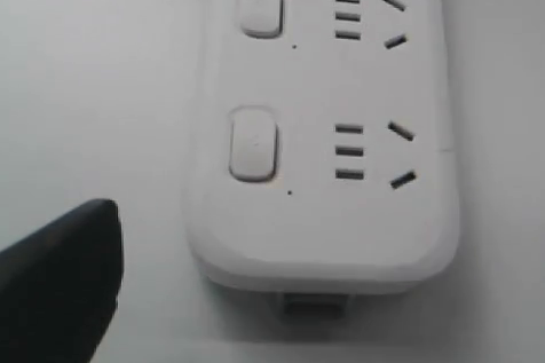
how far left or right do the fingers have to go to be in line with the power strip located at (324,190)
left: 5 millimetres
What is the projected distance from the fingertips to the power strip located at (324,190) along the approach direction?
around 25 millimetres
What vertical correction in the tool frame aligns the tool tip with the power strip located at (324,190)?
up: 2 millimetres
